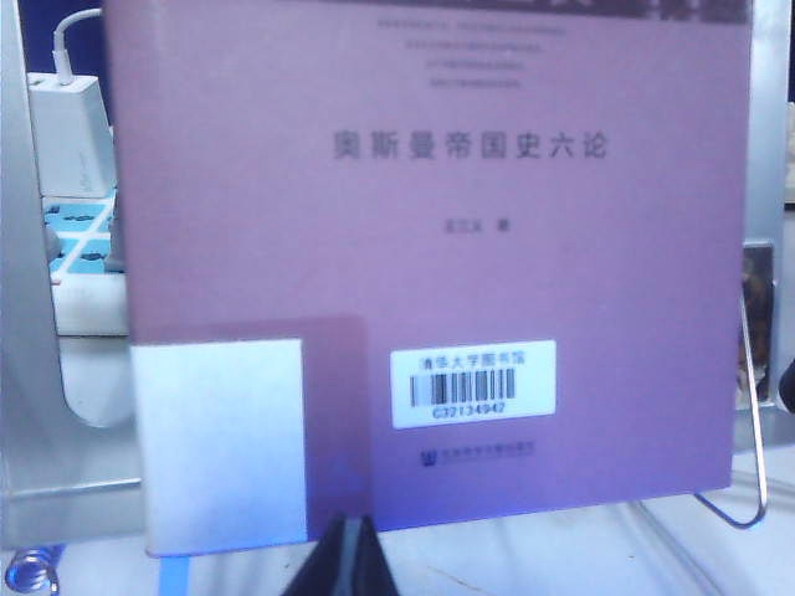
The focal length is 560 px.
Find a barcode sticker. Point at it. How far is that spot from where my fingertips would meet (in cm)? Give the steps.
Where the fingertips would meet: at (352, 525), depth ≈ 9.5 cm
Barcode sticker: at (473, 385), depth ≈ 13.6 cm
Forward = object depth - fingertip depth = 13.6 - 9.5 = 4.1 cm
Right of the fingertips ≈ 2.5 cm
Down from the fingertips ≈ -1.7 cm
Straight-line distance = √(forward² + right² + down²) = √(4.1² + 2.5² + (-1.7)²) = 5.1 cm
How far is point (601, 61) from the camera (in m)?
0.129
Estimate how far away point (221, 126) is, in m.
0.116
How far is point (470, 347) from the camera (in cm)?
13.4
